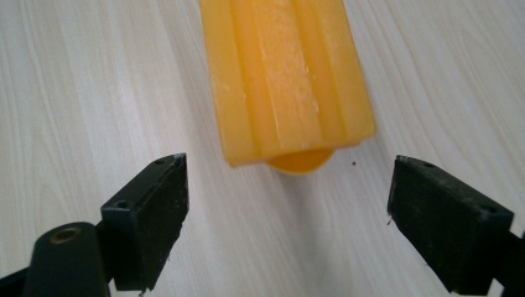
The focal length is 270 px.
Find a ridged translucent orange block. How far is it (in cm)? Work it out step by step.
Location: (294, 108)
Endpoints: (214, 92), (361, 69)
Apparent size = sqrt((361 - 214)^2 + (92 - 69)^2) = 149 px
Physical size: about 7.2 cm
Depth = focal length * physical size / apparent size = 270 * 7.2 / 149 = 13.0 cm
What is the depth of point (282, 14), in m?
0.134
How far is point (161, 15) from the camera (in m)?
0.224
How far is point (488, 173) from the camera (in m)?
0.201
